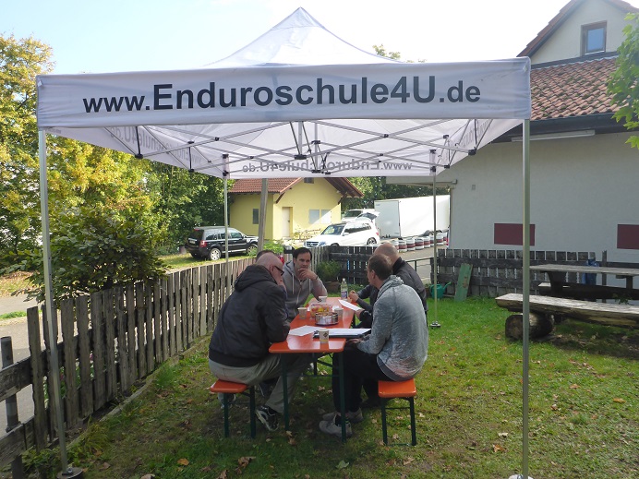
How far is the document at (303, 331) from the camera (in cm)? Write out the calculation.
Opposite edges: (288, 335), (318, 327)
Real size ~ 23.8 cm
Apparent size = sqrt((318 - 288)**2 + (335 - 327)**2) = 31 px
Focal length ~ 520 px
Distance from the camera = focal length * real size / apparent size = 520 * 23.8 / 31 = 399.2 cm
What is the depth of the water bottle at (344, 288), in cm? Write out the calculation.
Opposite edges: (343, 277), (344, 299)
Real size ~ 22.5 cm
Apparent size = sqrt((344 - 343)**2 + (299 - 277)**2) = 22 px
Distance from the camera = focal length * real size / apparent size = 520 * 22.5 / 22 = 531.8 cm
